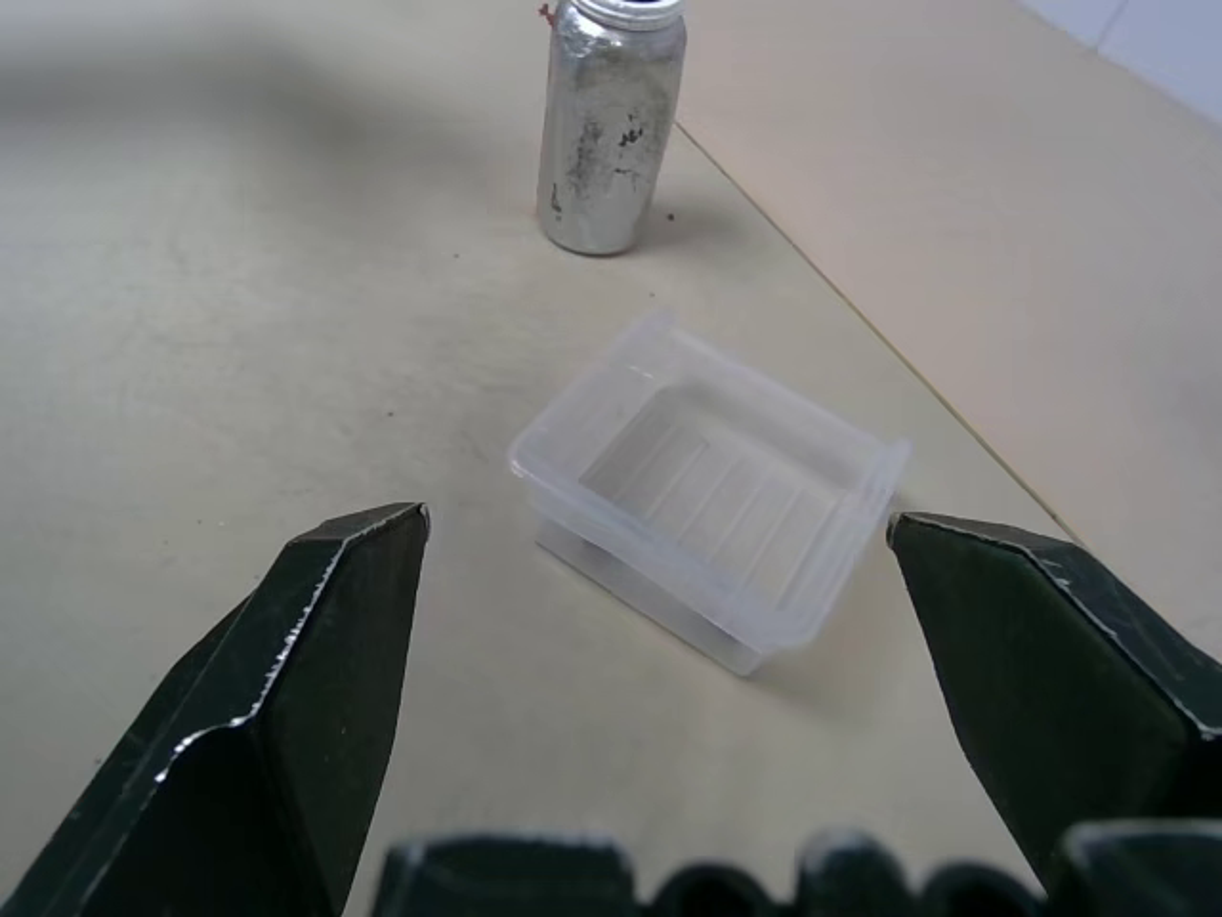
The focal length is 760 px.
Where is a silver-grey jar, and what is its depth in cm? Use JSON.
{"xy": [617, 48], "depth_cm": 28.0}
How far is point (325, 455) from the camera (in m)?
0.248
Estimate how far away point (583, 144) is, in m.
0.309
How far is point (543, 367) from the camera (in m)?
0.291
